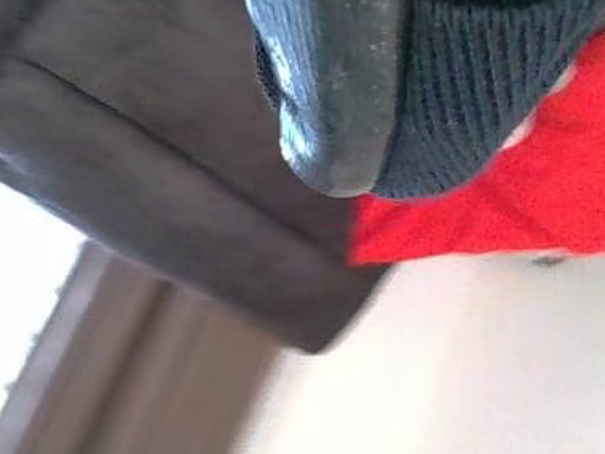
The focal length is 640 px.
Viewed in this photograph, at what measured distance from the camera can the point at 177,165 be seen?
1.071 meters

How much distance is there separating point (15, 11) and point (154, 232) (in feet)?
1.300

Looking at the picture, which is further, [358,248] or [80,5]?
[358,248]

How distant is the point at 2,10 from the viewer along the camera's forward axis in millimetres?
924

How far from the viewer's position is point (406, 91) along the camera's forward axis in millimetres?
70

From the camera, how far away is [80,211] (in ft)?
3.493

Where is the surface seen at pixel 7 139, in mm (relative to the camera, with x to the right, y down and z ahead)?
(-437, -131, 983)

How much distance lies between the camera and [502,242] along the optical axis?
980mm

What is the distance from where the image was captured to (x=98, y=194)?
1.048m

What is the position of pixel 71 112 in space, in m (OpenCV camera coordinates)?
(-0.345, -0.172, 0.984)

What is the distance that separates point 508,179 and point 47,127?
0.690 m

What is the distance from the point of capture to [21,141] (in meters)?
0.986

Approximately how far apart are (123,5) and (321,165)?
37.18 inches

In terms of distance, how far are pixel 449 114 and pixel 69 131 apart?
1002mm

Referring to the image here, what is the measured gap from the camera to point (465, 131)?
0.070 m

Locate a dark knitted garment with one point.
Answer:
[498, 69]

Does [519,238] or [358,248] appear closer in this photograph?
[519,238]
